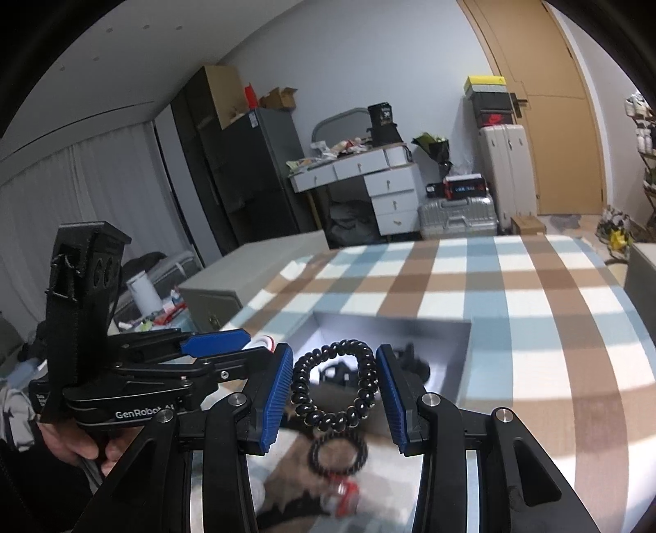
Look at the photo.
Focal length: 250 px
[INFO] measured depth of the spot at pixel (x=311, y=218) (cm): 221.2
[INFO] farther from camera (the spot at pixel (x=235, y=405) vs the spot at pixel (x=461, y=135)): spot at pixel (x=461, y=135)
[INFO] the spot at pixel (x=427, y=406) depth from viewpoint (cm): 7.1
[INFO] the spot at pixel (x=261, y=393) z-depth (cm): 7.9
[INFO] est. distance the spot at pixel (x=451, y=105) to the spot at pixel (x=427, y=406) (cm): 217.5
